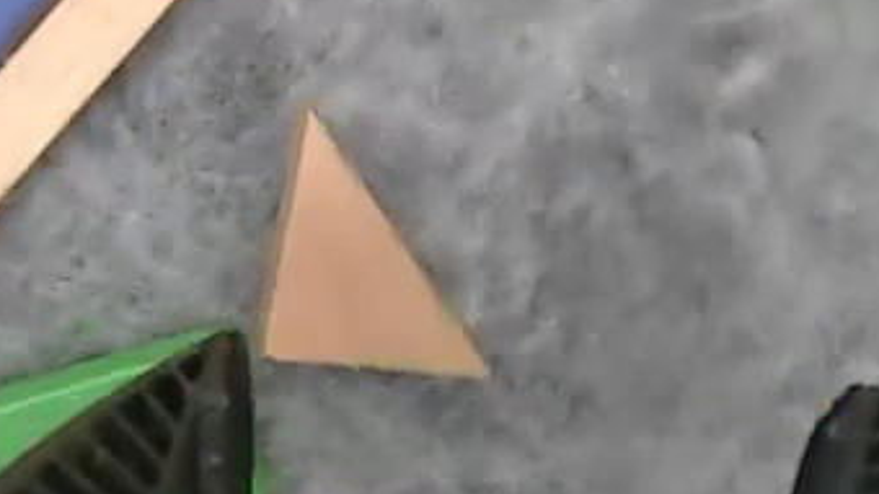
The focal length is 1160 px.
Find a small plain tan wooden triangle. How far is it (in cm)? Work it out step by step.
Location: (355, 303)
Edge pixels: (261, 337), (399, 241)
Size in pixels = √((399 - 261)² + (337 - 241)²) = 168 px
Actual size ≈ 2.4 cm
Depth = focal length · actual size / size in pixels = 1160 · 2.4 / 168 = 16.6 cm
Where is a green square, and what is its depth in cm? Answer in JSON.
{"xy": [16, 415], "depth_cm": 15.5}
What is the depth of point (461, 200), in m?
0.174
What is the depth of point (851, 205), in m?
0.193
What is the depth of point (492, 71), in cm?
17.2
